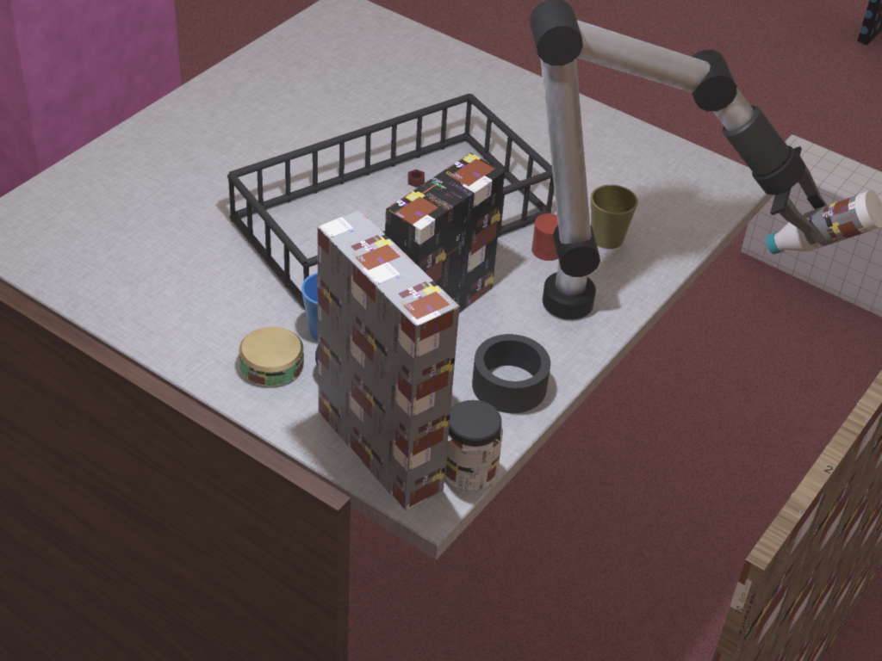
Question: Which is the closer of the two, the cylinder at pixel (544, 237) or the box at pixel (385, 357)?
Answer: box

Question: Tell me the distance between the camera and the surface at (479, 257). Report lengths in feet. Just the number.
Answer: 6.4

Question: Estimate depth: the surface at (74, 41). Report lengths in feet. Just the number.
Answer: 9.5

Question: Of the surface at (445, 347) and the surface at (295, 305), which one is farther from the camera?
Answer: surface at (295, 305)

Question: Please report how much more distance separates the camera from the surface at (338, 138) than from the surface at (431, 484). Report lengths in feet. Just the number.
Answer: 1.3

